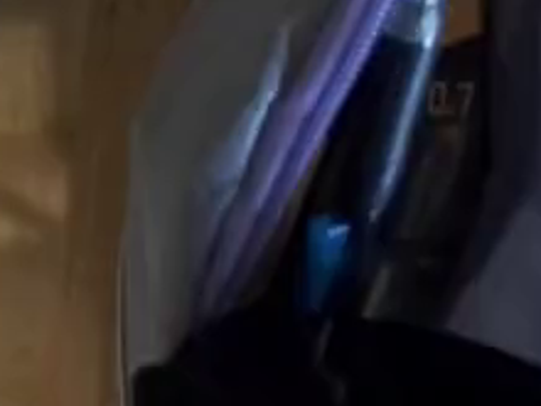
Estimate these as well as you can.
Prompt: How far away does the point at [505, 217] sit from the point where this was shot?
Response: 24 centimeters

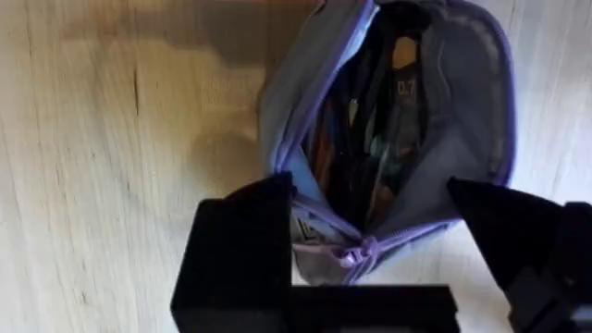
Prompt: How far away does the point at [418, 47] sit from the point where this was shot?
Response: 22 centimeters

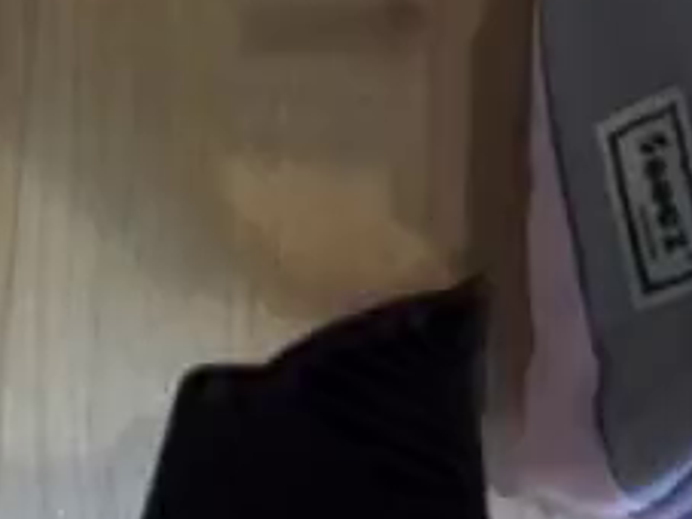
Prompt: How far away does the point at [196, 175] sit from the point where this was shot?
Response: 26 centimeters

